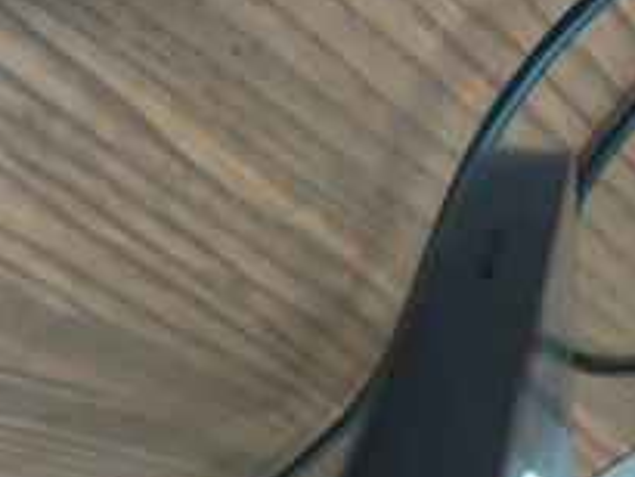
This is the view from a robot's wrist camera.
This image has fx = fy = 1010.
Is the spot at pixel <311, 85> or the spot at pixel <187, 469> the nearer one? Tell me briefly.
Going with the spot at pixel <311, 85>.
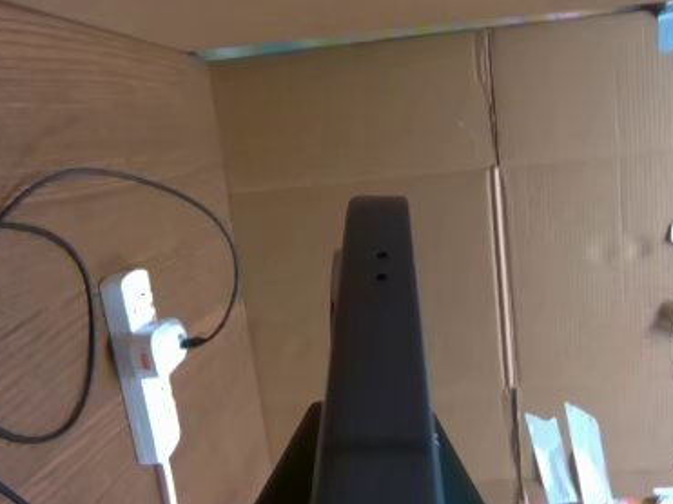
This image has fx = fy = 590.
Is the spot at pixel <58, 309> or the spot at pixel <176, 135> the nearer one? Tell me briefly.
Going with the spot at pixel <58, 309>.
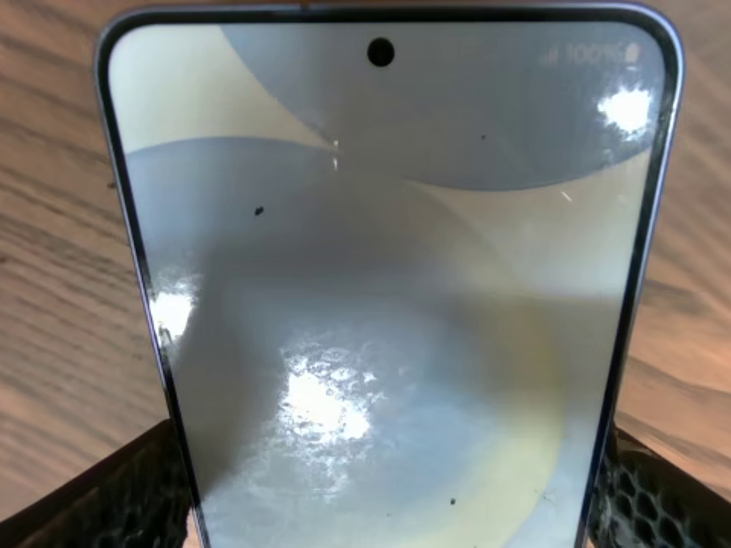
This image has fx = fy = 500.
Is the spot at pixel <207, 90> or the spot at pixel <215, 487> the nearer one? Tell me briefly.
Going with the spot at pixel <207, 90>.
